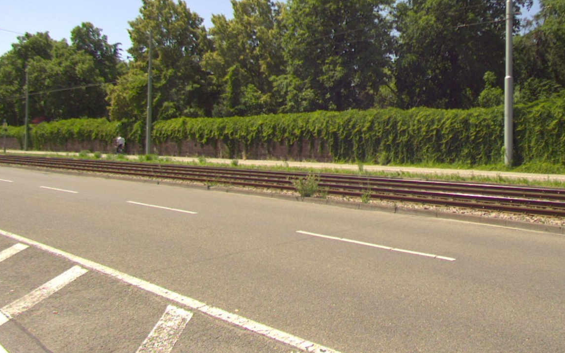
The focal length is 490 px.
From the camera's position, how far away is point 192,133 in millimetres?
38658

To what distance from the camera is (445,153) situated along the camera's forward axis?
22524 millimetres

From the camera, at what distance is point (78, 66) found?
66.2 metres

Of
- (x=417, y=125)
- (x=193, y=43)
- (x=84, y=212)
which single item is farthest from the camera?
(x=193, y=43)

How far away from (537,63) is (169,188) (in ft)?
112

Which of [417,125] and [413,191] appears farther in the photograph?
[417,125]

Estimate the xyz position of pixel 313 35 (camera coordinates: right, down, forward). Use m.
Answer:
(2.03, -9.00, 31.49)

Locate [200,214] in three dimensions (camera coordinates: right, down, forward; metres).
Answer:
(-1.66, 0.74, 10.55)

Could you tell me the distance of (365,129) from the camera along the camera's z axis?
85.2 feet

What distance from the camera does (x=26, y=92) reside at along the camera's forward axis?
223 feet

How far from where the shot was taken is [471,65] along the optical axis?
29944 millimetres

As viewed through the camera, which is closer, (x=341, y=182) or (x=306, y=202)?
(x=306, y=202)

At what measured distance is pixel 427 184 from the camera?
16.7 m

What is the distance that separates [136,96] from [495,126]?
32.9 meters

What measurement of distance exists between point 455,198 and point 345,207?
3386 millimetres

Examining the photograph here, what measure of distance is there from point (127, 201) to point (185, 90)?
33177mm

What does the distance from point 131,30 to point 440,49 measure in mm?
31103

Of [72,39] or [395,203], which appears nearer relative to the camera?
[395,203]

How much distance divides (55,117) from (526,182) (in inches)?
2590

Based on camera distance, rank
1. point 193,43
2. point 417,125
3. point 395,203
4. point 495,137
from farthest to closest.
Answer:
point 193,43, point 417,125, point 495,137, point 395,203

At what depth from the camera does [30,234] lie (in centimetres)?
828

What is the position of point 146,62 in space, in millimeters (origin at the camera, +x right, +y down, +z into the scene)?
(-12554, -10416, 47011)

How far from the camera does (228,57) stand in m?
44.1
